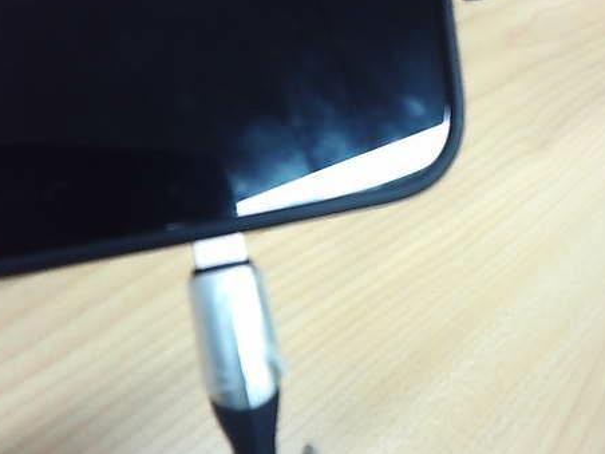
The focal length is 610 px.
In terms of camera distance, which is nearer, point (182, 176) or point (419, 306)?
point (182, 176)

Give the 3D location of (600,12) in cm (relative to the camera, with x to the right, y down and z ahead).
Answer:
(20.4, -14.7, 40.7)

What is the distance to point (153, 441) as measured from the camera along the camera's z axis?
15.2 cm

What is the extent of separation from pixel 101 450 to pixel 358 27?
0.115 m

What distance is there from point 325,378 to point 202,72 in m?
0.126

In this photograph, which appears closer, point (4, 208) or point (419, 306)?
point (4, 208)

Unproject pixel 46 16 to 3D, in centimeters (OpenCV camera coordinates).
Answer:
(-3.0, -2.5, 7.4)

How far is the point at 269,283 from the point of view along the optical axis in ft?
0.613

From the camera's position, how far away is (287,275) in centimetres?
19.2

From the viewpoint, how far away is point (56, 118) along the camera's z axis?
75mm

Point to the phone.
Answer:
[169, 60]

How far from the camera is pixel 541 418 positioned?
22.4cm

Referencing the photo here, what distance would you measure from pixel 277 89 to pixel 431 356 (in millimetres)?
150

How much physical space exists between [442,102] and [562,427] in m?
0.187

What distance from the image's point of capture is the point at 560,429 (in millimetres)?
228

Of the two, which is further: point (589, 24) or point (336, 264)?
point (589, 24)

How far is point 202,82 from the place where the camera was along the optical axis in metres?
0.078

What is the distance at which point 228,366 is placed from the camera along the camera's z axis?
7.8 centimetres

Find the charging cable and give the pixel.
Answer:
(238, 399)
